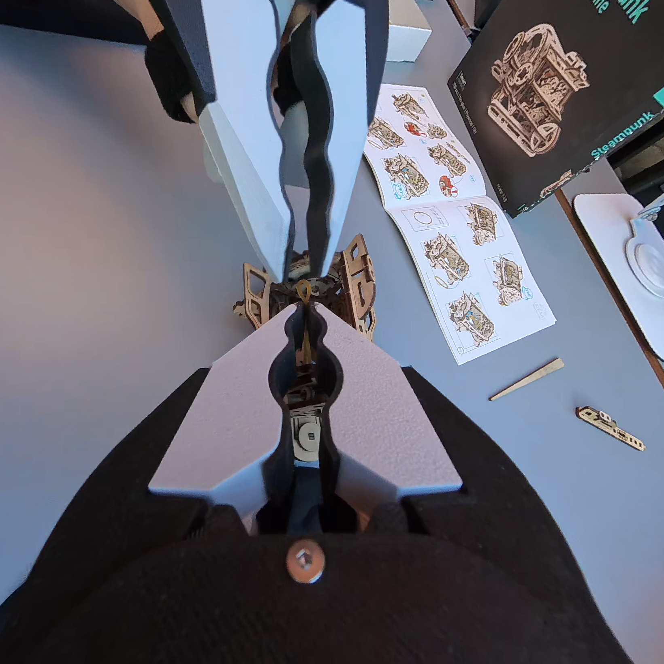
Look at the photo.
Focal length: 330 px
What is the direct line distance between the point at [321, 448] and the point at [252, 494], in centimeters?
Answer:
2.1 cm.
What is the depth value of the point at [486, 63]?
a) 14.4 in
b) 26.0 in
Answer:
a
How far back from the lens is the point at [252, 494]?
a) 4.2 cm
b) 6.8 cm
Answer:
b
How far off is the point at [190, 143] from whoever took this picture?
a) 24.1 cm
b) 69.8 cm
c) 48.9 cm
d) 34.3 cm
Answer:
a
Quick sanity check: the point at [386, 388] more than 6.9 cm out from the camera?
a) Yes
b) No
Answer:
a
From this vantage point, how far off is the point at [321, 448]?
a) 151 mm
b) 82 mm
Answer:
b
